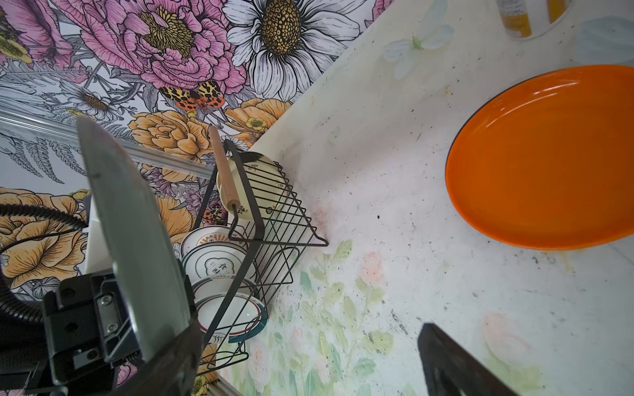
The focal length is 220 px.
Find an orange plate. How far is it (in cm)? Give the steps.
Pixel: (540, 171)
Edge pixels: (539, 76), (539, 249)
Size in pixels = 249 - 76 = 173 px
Real size ≈ 15.2 cm
Distance from the camera = focal length * real size / size in pixels = 220 * 15.2 / 173 = 19.3 cm
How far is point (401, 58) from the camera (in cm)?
35.7
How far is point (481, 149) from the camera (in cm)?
24.5
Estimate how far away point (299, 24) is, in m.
0.432
